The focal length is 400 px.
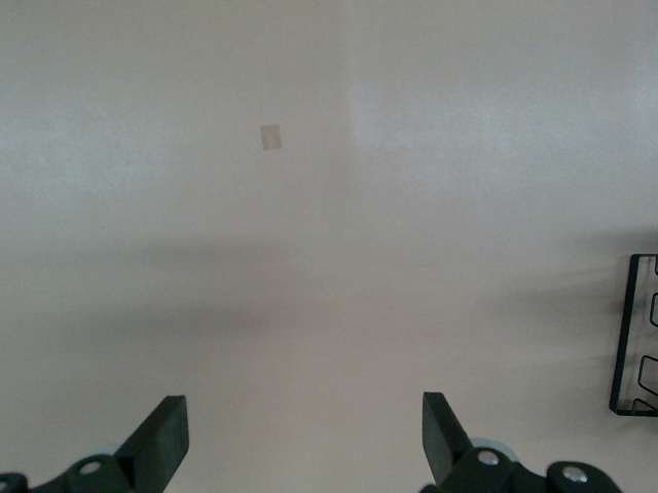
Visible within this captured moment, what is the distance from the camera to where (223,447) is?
0.576 metres

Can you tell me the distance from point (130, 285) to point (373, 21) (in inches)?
18.19

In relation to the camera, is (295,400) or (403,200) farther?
(295,400)

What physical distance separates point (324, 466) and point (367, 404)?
118 millimetres

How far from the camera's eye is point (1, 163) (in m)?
0.511

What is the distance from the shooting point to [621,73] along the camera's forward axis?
0.485 metres

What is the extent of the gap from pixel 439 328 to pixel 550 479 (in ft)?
1.504

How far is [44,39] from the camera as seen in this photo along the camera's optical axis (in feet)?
1.594

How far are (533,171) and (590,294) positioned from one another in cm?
18.7

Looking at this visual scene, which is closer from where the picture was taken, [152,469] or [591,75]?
[152,469]

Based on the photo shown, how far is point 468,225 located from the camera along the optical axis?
51.9 cm

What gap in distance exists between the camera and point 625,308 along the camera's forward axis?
531mm

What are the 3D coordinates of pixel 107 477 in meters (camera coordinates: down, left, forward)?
(0.057, 0.056, 0.099)

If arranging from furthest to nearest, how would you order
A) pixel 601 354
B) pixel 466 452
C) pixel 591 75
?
pixel 601 354
pixel 591 75
pixel 466 452

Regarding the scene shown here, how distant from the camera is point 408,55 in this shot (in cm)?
48.5

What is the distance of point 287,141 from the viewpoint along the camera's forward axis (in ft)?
1.650

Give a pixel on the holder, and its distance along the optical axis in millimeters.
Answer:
[638,339], 536 millimeters

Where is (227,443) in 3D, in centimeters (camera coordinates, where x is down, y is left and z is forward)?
(27.9, 15.2, 57.4)
